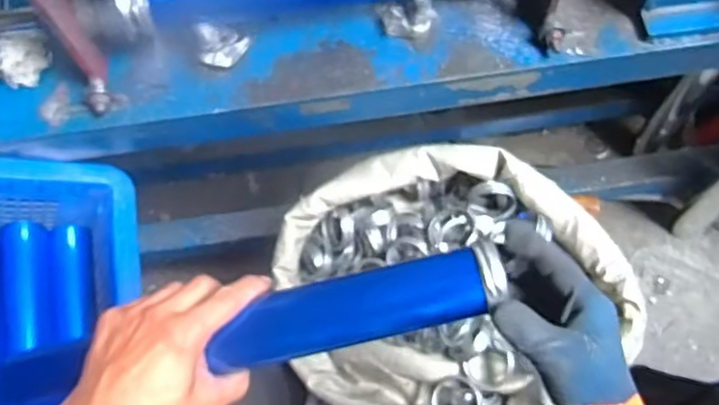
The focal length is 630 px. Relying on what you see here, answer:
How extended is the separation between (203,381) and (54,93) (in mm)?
423

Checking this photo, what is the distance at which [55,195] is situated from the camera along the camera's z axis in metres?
0.744

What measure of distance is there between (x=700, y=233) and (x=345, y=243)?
662 mm

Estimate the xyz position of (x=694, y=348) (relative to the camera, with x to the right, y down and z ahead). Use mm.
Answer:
(548, 239, 989)

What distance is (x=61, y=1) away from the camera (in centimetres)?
62.0

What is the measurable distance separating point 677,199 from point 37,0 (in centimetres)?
96.7

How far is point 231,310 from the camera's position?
0.438 m

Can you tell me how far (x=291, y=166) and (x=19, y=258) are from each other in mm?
479

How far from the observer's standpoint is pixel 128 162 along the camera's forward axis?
3.537ft

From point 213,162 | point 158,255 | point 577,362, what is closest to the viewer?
point 577,362

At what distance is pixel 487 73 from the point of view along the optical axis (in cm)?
67.5

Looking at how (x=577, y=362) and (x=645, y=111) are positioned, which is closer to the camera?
(x=577, y=362)

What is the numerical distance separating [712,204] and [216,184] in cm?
86.1

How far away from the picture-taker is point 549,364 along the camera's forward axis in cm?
40.8

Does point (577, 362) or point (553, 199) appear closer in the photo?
point (577, 362)

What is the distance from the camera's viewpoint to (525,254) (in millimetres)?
444

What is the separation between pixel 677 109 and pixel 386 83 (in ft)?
1.871

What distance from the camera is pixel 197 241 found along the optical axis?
1006 millimetres

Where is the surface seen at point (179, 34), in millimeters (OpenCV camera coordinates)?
(-191, -178, 695)

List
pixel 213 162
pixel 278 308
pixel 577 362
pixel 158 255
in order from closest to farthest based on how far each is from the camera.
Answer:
pixel 577 362 < pixel 278 308 < pixel 158 255 < pixel 213 162

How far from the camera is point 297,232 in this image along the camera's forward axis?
0.744m

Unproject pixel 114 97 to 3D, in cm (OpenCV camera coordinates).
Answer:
(-25.4, -10.7, 67.6)

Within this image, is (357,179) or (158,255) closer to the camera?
(357,179)
